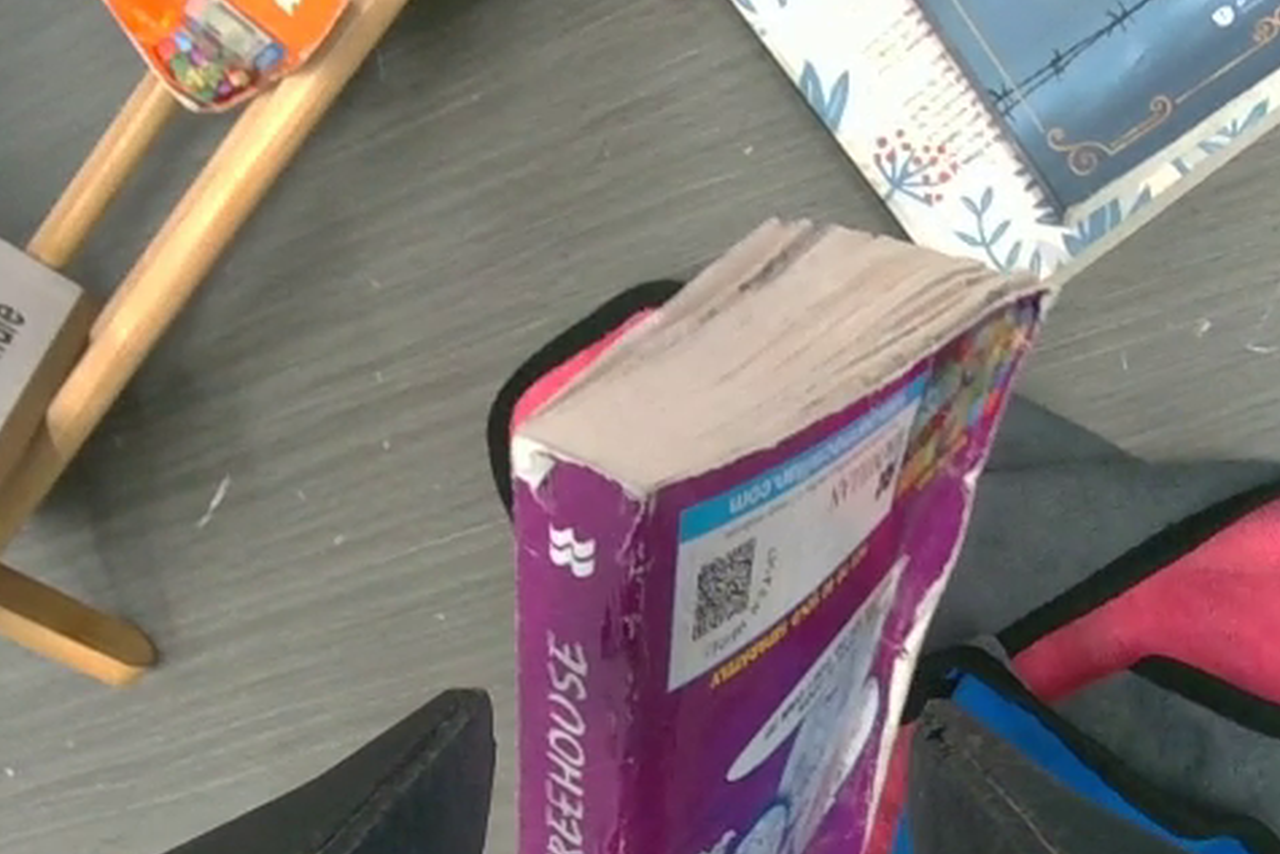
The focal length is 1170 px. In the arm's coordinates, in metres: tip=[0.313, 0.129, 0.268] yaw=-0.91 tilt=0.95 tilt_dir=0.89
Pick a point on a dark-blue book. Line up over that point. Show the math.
Dark-blue book: pixel (1152, 30)
Where the gripper would land: (757, 706)
Offset right in the image ≈ 0.069 m
Offset up in the image ≈ 0.182 m
Image right, in the arm's axes = (cos(yaw), sin(yaw)) = (cos(-0.91), sin(-0.91)) = (0.614, -0.790)
Image up, in the arm's axes = (-sin(yaw), cos(yaw)) = (0.790, 0.614)
Move = offset right × image right + offset up × image up = 0.069 × (0.614, -0.790) + 0.182 × (0.790, 0.614) = (0.186, 0.057) m
New position = tip + move = (0.313, 0.129) + (0.186, 0.057) = (0.499, 0.186) m
Length of the move = √(0.186² + 0.057²) = 0.195 m
Lined up before the move (within 0.02 m)? 0.195 ≥ 0.02, so no
